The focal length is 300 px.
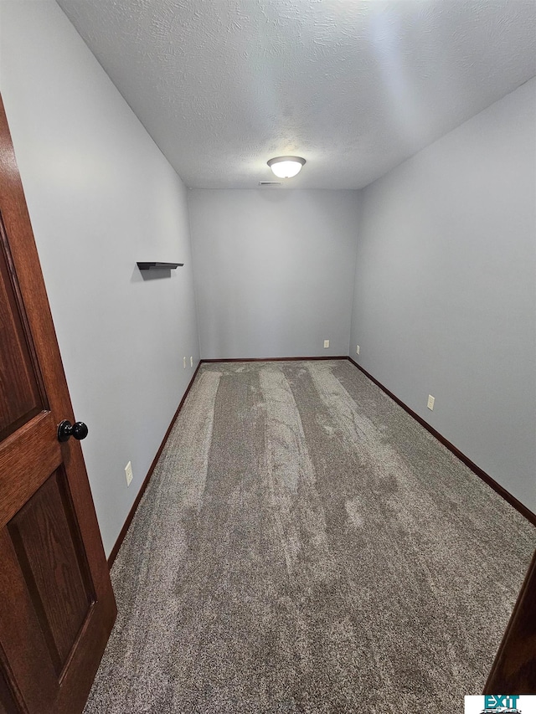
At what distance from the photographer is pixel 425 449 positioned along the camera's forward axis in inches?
94.3

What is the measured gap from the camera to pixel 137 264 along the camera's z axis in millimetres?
1930

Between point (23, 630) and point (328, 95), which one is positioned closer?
point (23, 630)

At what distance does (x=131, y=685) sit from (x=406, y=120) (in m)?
3.31

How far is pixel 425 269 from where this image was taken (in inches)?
103

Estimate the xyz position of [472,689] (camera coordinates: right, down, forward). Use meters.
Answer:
(0.71, 1.16, 1.03)

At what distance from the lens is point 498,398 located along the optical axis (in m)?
1.92

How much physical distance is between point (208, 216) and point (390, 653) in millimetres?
4275

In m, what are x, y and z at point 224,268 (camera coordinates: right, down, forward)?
(-0.60, -1.24, 4.12)

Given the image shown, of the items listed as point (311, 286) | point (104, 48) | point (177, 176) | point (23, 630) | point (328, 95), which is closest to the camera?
point (23, 630)

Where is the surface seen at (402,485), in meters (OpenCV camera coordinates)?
(0.91, 0.87, 2.00)

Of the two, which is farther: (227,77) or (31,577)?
(227,77)

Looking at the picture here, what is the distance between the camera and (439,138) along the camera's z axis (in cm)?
233

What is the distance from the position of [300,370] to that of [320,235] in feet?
6.18

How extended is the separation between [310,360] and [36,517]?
13.1 feet

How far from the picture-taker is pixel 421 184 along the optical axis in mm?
2617

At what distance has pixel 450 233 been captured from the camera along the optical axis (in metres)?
2.27

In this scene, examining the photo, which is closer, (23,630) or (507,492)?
(23,630)

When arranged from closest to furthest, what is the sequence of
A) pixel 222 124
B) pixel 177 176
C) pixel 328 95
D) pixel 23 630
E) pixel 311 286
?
pixel 23 630, pixel 328 95, pixel 222 124, pixel 177 176, pixel 311 286

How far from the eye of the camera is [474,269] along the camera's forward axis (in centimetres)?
207

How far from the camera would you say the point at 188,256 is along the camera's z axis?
3.74 m

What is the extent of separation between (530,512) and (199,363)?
3.79 meters

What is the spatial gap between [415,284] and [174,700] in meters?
3.07
